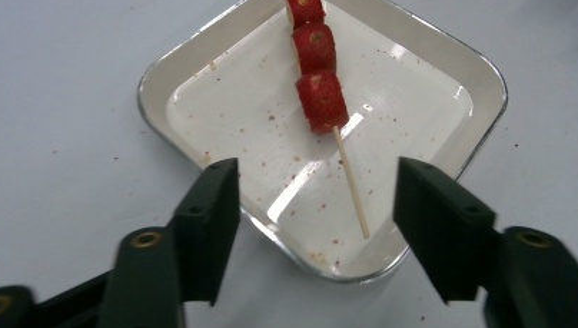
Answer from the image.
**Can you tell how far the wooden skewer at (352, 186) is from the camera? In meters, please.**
It's roughly 0.152 m from the lens.

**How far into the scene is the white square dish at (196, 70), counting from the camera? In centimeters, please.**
It's about 17.7 cm away.

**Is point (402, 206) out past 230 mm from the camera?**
No

